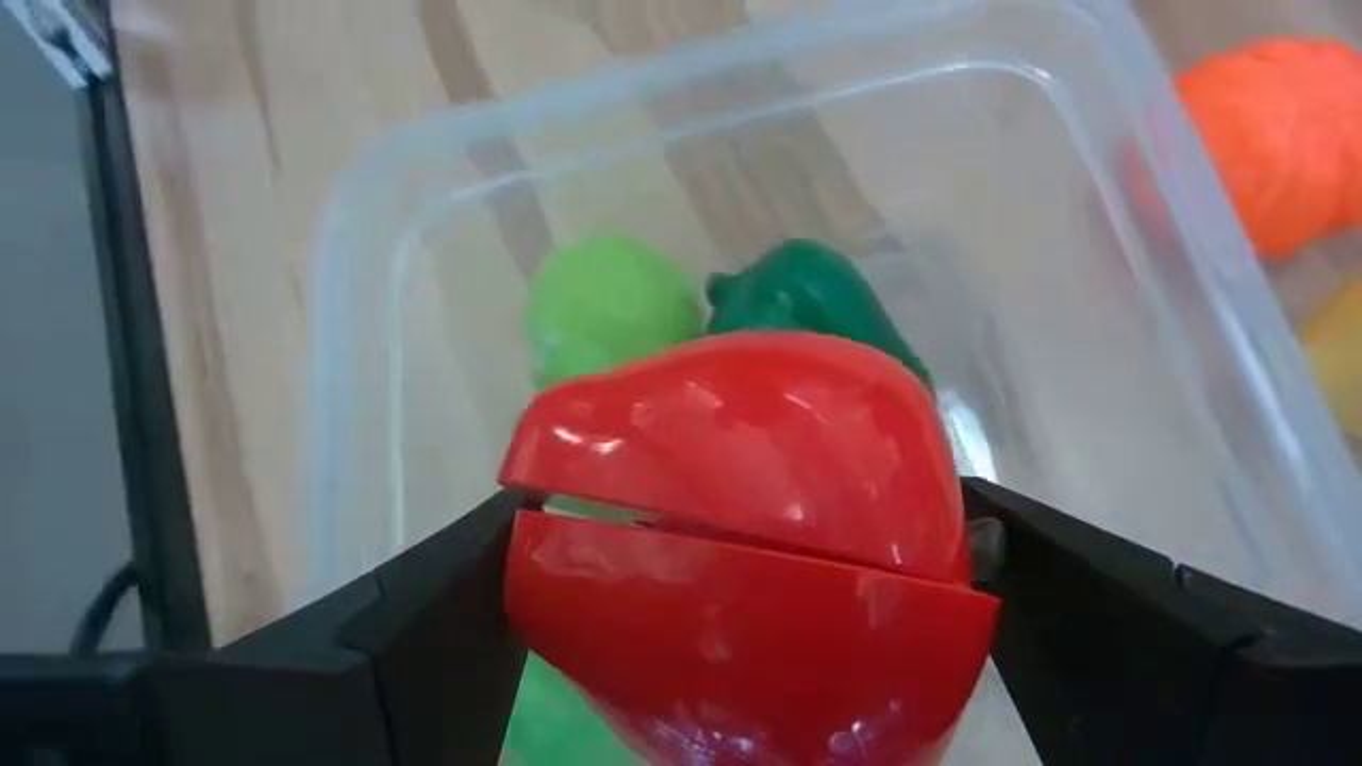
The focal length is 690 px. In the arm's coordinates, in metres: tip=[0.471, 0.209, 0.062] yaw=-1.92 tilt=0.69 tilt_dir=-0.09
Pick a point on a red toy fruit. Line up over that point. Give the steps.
Red toy fruit: pixel (743, 541)
Where the gripper would land: (750, 505)
Offset right in the picture ~ 0.003 m
Offset up in the picture ~ -0.008 m
Picture right, in the arm's axes = (cos(yaw), sin(yaw)) = (cos(-1.92), sin(-1.92)) = (-0.342, -0.940)
Picture up, in the arm's axes = (-sin(yaw), cos(yaw)) = (0.940, -0.342)
Move = offset right * picture right + offset up * picture up = 0.003 * (-0.342, -0.940) + (-0.008) * (0.940, -0.342) = (-0.009, 0.000) m
Target = tip + move = (0.471, 0.209) + (-0.009, 0.000) = (0.462, 0.209) m
Distance to move = sqrt((-0.009)**2 + 0.000**2) = 0.009 m
Lined up already (within 0.02 m)? 0.009 < 0.02, so yes
